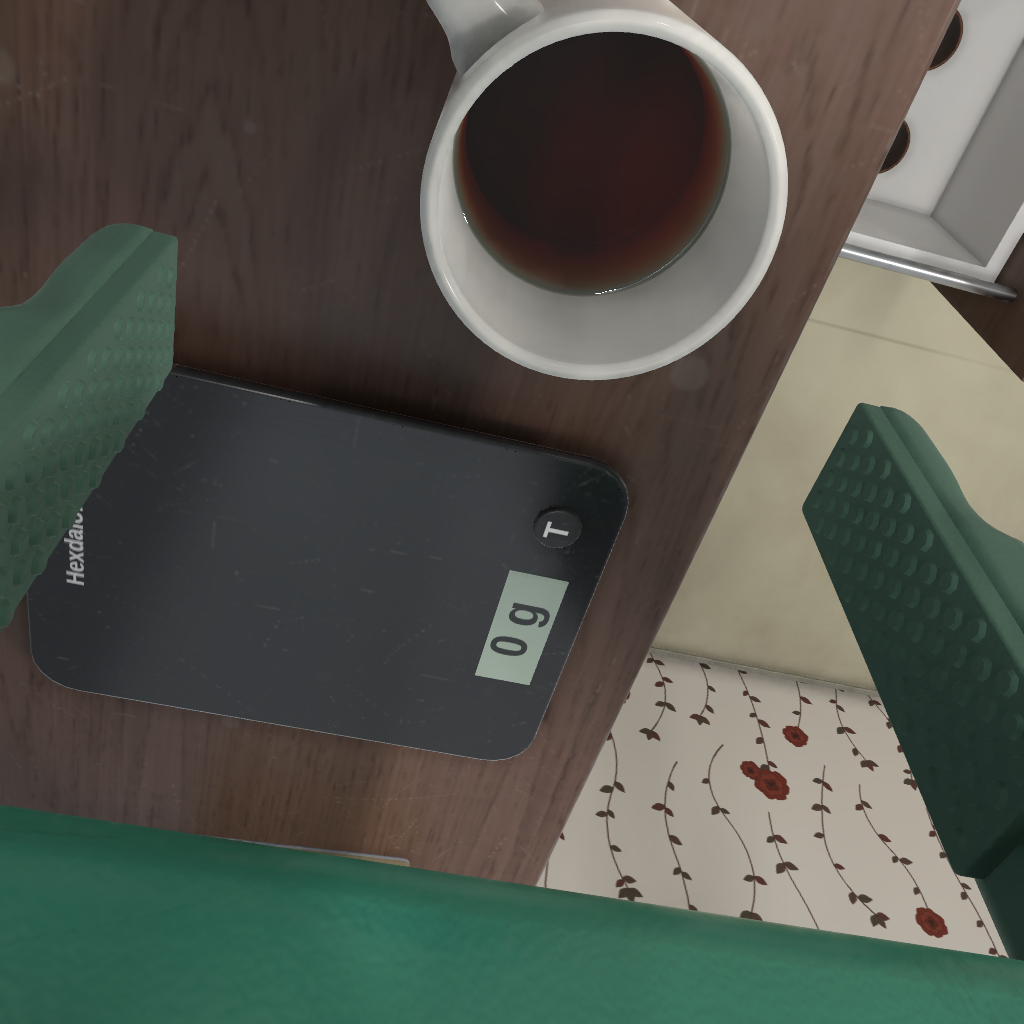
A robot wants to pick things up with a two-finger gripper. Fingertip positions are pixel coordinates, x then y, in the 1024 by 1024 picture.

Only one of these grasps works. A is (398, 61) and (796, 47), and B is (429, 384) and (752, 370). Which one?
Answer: A

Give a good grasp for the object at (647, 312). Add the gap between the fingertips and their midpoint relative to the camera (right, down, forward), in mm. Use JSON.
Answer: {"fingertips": [[424, 127], [749, 122]], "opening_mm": 90, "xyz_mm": [21, -107, 257]}

